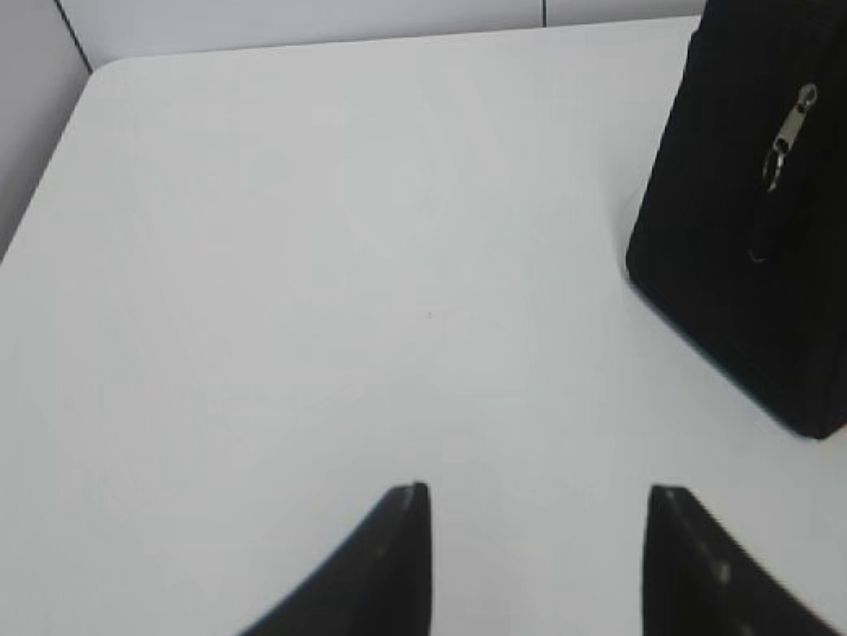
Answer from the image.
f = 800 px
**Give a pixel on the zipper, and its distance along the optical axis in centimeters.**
(792, 135), 35.6 centimeters

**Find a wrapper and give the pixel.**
I don't see any wrapper in this image.

